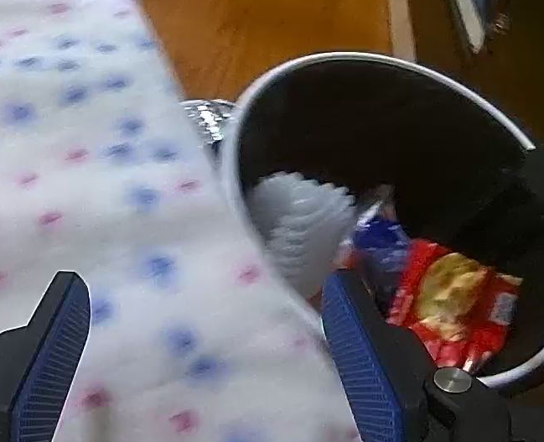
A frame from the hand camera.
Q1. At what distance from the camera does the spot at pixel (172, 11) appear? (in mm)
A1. It's 1019 millimeters away.

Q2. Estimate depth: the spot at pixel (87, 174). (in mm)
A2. 176 millimeters from the camera.

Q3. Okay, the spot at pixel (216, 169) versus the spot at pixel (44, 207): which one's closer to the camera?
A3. It's the spot at pixel (44, 207).

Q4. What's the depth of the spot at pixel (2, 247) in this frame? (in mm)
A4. I'd estimate 151 millimeters.

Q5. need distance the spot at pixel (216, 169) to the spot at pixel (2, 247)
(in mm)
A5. I get 83 millimeters.

